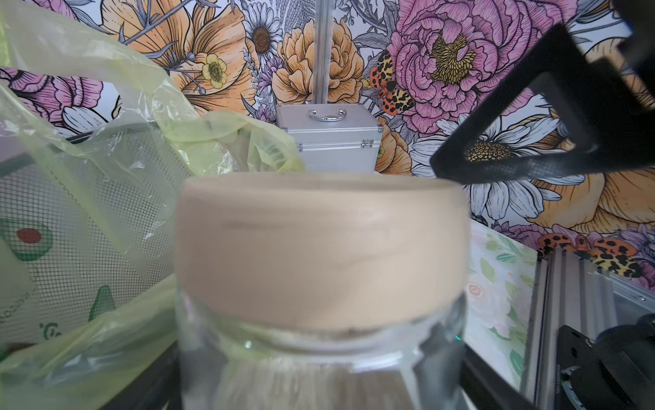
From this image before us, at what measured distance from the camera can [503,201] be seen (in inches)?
22.22

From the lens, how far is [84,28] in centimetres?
20.2

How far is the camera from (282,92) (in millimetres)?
690

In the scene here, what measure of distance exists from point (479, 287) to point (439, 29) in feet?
1.713

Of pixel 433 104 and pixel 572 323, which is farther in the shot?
pixel 433 104

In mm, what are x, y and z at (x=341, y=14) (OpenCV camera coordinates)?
(60, -489, 654)

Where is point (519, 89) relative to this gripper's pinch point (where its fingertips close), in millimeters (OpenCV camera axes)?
(91, -97, 9)

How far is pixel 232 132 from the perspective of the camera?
24.1cm

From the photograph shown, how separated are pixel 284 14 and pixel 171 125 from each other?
514 millimetres

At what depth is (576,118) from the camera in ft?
0.330

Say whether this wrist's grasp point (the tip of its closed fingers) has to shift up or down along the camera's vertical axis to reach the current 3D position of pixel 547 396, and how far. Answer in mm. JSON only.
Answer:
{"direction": "down", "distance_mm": 204}

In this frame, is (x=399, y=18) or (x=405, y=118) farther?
(x=405, y=118)

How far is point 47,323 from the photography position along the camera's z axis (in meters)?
0.222

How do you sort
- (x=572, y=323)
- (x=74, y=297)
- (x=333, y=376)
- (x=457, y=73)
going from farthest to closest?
(x=457, y=73) → (x=572, y=323) → (x=74, y=297) → (x=333, y=376)

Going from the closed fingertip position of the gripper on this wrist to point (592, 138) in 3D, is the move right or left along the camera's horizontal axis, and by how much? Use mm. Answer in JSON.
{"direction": "right", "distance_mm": 116}

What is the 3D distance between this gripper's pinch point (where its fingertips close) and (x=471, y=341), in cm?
39.0

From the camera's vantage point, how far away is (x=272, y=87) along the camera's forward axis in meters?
0.652

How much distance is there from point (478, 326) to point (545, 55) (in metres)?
0.410

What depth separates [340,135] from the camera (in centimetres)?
55.3

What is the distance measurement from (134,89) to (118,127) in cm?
4.0

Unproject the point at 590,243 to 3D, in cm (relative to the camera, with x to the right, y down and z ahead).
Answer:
(57.2, 9.0, 48.6)

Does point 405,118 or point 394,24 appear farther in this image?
point 405,118

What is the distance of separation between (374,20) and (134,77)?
0.593 metres

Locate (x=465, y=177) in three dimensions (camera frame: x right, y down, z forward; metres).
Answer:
(0.071, -0.010, 0.112)

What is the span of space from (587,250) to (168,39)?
94.6 centimetres

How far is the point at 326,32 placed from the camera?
27.41 inches

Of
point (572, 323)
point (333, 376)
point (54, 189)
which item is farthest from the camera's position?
point (572, 323)
